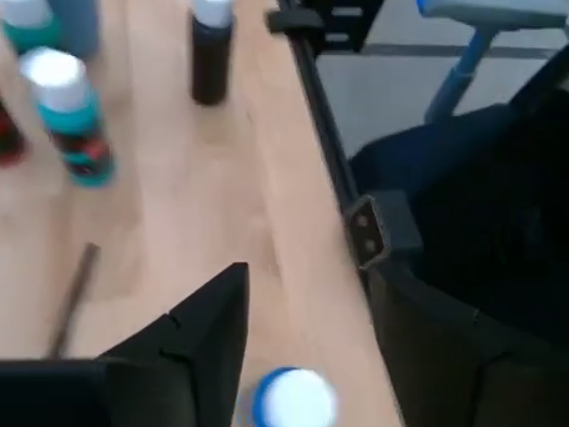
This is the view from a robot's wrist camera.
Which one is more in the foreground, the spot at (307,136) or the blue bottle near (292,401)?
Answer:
blue bottle near (292,401)
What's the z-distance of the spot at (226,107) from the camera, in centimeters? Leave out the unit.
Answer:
34.5
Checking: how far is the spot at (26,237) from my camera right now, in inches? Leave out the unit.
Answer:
10.4
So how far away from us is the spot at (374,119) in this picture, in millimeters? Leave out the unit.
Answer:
1482
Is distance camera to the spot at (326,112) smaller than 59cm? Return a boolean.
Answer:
True
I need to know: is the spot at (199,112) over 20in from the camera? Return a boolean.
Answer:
False
